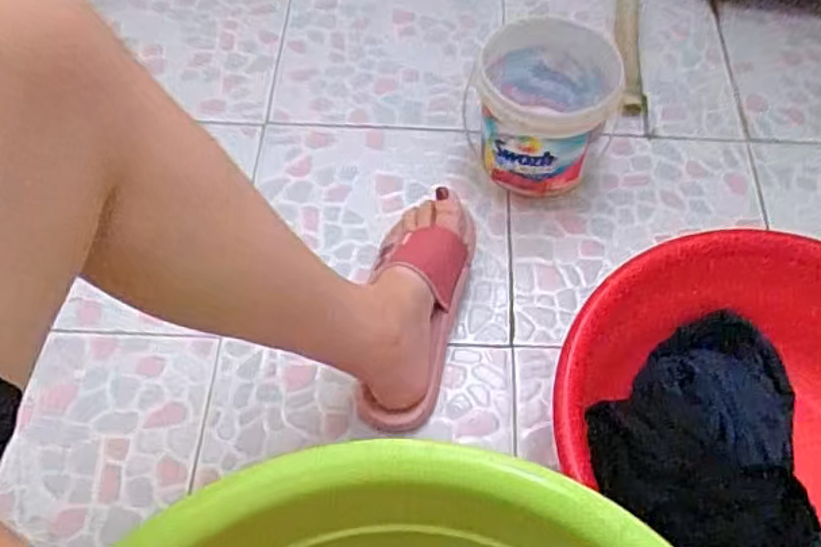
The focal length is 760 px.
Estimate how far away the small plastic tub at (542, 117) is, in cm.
85.4
